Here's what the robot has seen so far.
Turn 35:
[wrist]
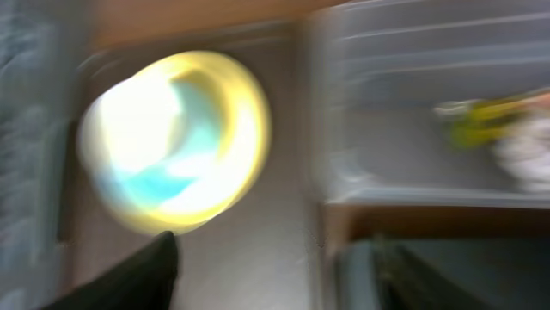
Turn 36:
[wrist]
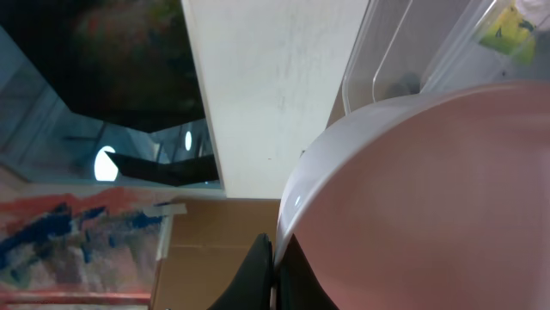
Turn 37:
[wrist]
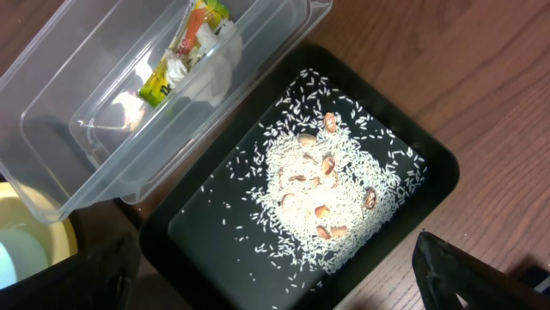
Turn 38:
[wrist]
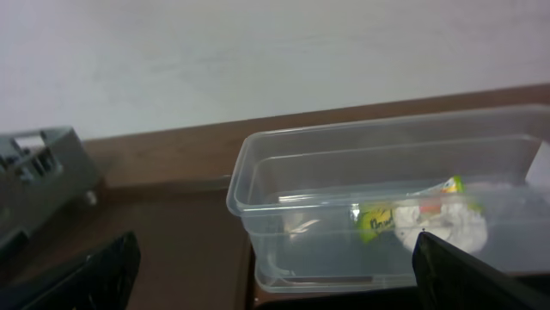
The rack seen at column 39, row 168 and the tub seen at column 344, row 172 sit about 42.0 centimetres from each other.
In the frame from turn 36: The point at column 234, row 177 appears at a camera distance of 110.8 centimetres.
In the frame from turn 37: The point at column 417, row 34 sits 27.2 centimetres from the camera.
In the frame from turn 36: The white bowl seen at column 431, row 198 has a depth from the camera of 13.6 centimetres.
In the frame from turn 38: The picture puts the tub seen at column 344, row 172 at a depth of 33.9 centimetres.
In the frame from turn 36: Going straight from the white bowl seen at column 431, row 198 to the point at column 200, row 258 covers 106.6 centimetres.
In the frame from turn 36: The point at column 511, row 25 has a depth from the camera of 19.3 centimetres.
